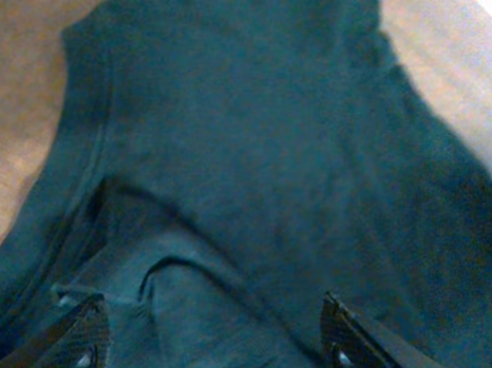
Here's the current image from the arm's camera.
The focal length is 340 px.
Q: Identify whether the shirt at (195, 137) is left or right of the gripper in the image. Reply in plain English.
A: To bring the tool in line with the shirt at (195, 137), nudge it left.
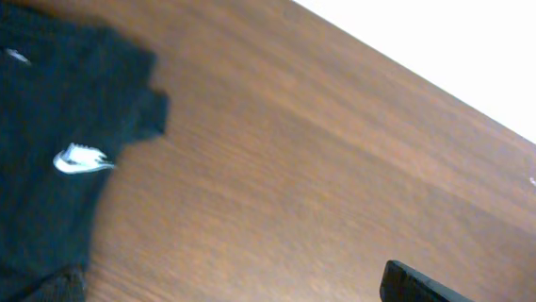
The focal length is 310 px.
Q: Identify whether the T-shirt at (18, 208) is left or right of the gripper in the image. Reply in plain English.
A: To bring the tool in line with the T-shirt at (18, 208), nudge it left.
